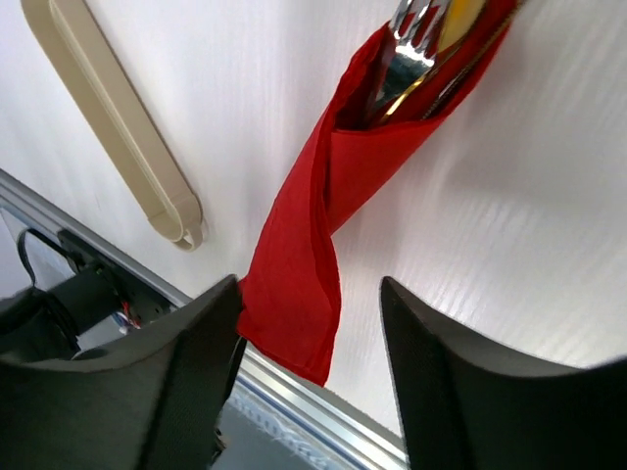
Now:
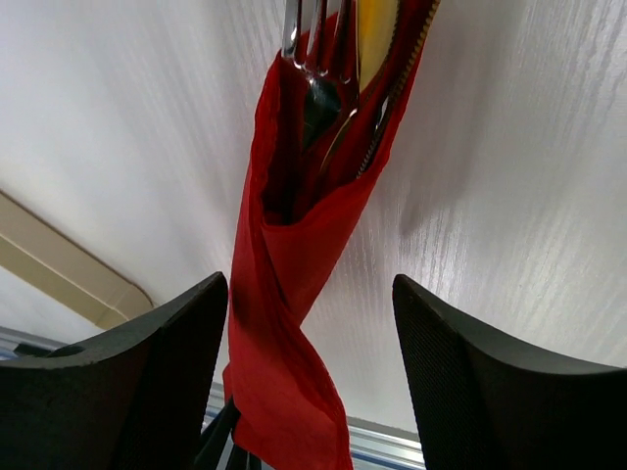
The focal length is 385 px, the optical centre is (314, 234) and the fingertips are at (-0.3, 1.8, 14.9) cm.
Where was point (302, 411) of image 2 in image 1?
[306, 300]
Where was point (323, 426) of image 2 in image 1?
[320, 313]
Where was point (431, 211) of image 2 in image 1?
[473, 195]
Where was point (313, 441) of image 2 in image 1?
[307, 324]
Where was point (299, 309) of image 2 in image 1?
[335, 217]
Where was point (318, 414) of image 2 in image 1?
[321, 300]
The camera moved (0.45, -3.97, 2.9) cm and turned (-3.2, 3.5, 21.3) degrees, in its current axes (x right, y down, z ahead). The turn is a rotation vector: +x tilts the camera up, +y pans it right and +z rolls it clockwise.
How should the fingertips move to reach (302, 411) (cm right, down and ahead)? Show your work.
Same point in image 1: (306, 300)
Lens distortion: small
Without the rotation = (306, 300) rotated by (3.2, -3.5, -21.3) degrees = (304, 281)
Disparity in y = 281 − 411 = -130 px
Pixels from centre = 281 − 234 = 47 px
Depth = (focal length × move down − pixels from centre × move ahead) / disparity = (385 × (-3.97) − 47 × 2.9) / (-130) = (-1528.45 − 136.3) / (-130) = -1664.75 / (-130) = 12.8 cm
Right of the camera = (x − centre x) × depth / focal length = (302 − 314) × 12.8 / 385 = -0.4 cm
Down from the camera = (y − centre y) × depth / focal length = (411 − 234) × 12.8 / 385 = 5.9 cm
From the fingertips = (right, down, depth) − fingertips = (-0.4, 5.9, 12.8) − (-0.3, 1.8, 14.9) = (-0.1, 4.1, -2.1) cm
Between the fingers? maybe
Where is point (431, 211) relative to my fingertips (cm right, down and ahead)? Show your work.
Same point in image 1: (473, 195)
Lens distortion: small
Without the rotation = (473, 195) rotated by (3.2, -3.5, -21.3) degrees = (420, 124)
Disparity in y = 124 − 211 = -87 px
Pixels from centre = 124 − 234 = -110 px
Depth = (focal length × move down − pixels from centre × move ahead) / disparity = (385 × (-3.97) − (-110) × 2.9) / (-87) = (-1528.45 − (-319)) / (-87) = -1209.45 / (-87) = 13.9 cm
Right of the camera = (x − centre x) × depth / focal length = (431 − 314) × 13.9 / 385 = 4.2 cm
Down from the camera = (y − centre y) × depth / focal length = (211 − 234) × 13.9 / 385 = -0.8 cm
From the fingertips = (right, down, depth) − fingertips = (4.2, -0.8, 13.9) − (-0.3, 1.8, 14.9) = (4.5, -2.6, -1.0) cm
Between the fingers? no
